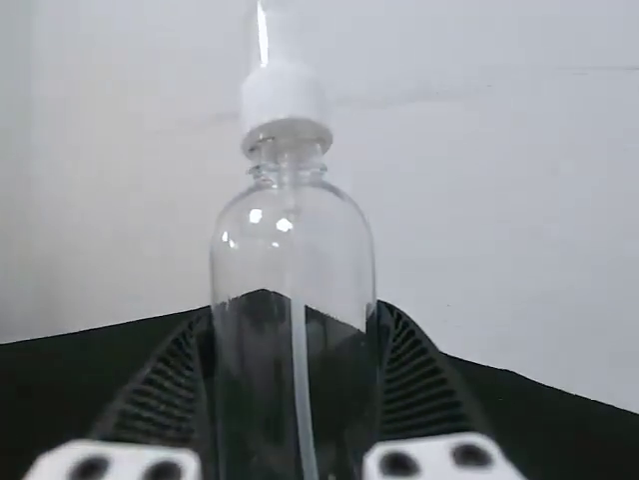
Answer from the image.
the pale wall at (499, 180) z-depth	38.2 cm
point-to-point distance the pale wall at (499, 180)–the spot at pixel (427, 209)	7.0 cm
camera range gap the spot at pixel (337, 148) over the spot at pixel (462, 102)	9.6 cm
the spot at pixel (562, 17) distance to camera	35.0 cm
